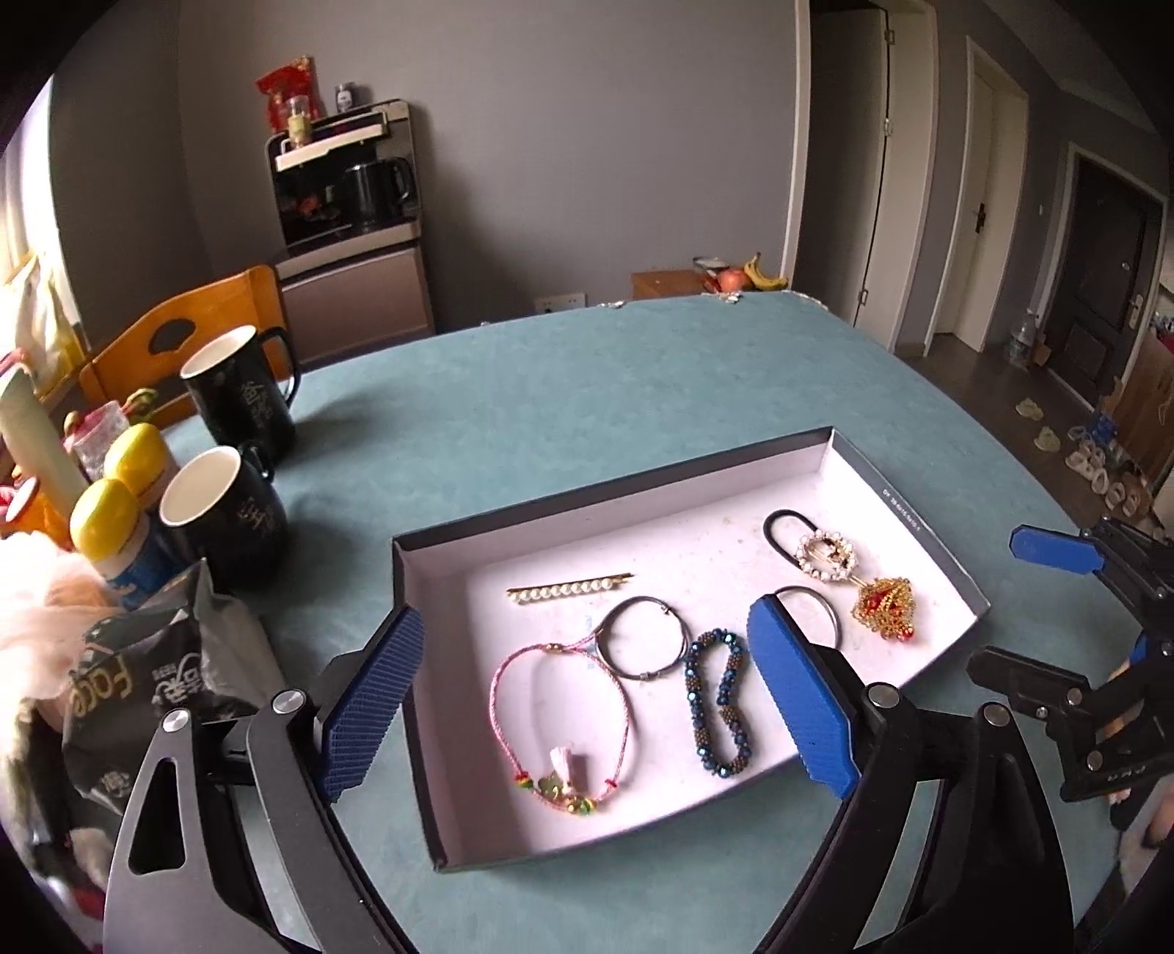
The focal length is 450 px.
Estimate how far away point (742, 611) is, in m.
0.226
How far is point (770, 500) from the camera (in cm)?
28.5
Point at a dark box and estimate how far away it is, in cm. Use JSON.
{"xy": [610, 501], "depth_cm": 25.6}
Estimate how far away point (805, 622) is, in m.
0.217
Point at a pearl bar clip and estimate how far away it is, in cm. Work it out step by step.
Position in the image: (569, 589)
Edge pixels: (508, 597), (625, 583)
Span in pixels = √((625 − 508)² + (597 − 583)²) = 118 px
Physical span ≈ 6.5 cm
Distance = focal length × physical span ÷ span in pixels = 450 × 6.5 ÷ 118 = 24.8 cm
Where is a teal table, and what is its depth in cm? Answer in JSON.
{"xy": [588, 390], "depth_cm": 39.1}
